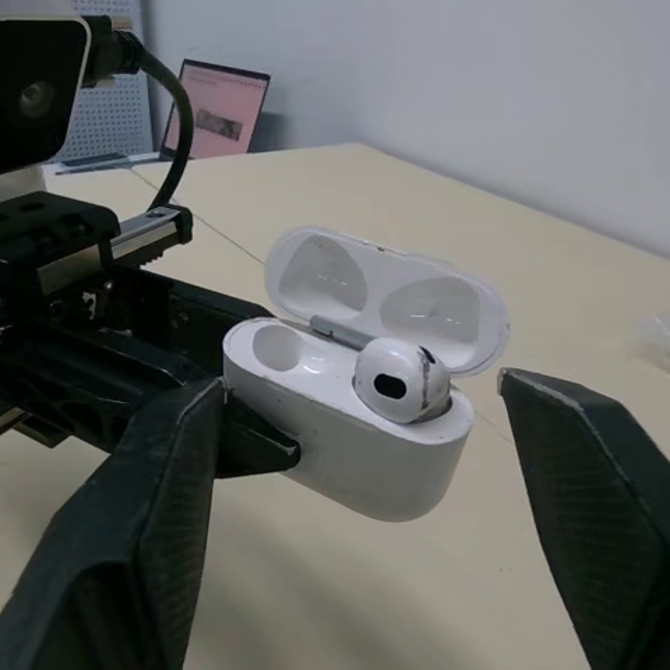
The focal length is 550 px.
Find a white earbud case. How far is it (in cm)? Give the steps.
Location: (351, 292)
Opposite edges: (307, 485), (401, 253)
Span in the image = sqrt((401 - 307)^2 + (485 - 253)^2) = 250 px
Actual span: about 5.0 cm
Distance from the camera = focal length * actual span / span in the image = 550 * 5.0 / 250 = 11.0 cm
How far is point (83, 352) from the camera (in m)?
0.127
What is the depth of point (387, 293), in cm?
11.4
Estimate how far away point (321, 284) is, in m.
0.123
